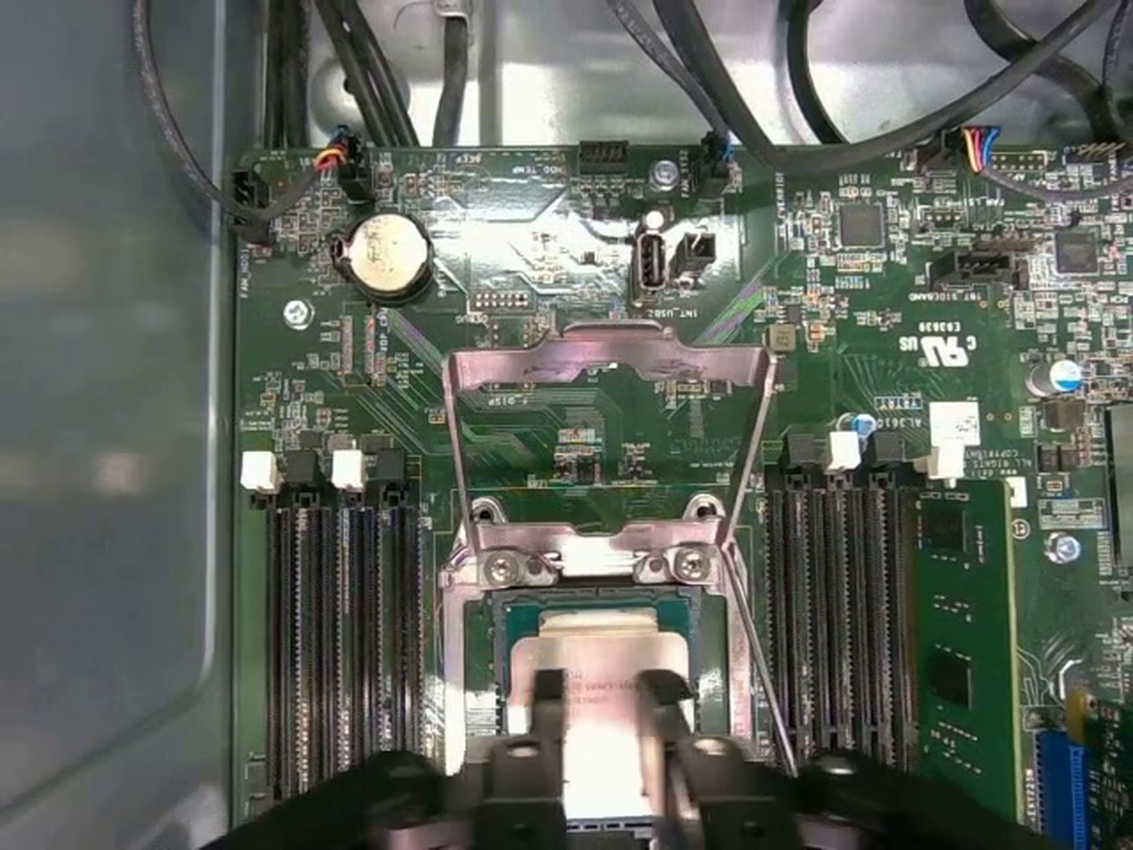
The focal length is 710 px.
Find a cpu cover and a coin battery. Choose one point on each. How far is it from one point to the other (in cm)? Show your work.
Cpu cover: pixel (533, 367), depth ≈ 17.7 cm
Coin battery: pixel (385, 257), depth ≈ 17.4 cm
Difference in the image plane ≈ 4.6 cm
Depth difference = 17.7 - 17.4 = 0.3 cm
Straight-line distance = sqrt(difference in the image plane^2 + depth difference^2) = sqrt(4.6^2 + 0.3^2) = 4.6 cm
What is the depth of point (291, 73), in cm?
19.8
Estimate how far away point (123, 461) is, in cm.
13.5
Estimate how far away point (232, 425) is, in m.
0.177
